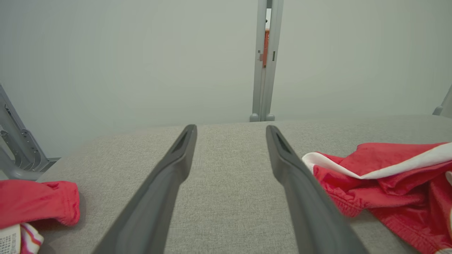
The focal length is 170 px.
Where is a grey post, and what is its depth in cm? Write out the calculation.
Position in the image: (265, 70)
Edge pixels: (255, 60), (276, 61)
Size in pixels = √((276 − 255)² + (61 − 60)²) = 21 px
Real size ≈ 7.9 cm
Depth = focal length × real size ÷ size in pixels = 170 × 7.9 ÷ 21 = 64.0 cm
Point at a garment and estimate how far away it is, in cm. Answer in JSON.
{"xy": [388, 183], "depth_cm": 19.5}
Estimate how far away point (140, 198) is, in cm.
6.0
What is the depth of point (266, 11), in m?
0.58
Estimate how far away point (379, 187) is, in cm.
20.6
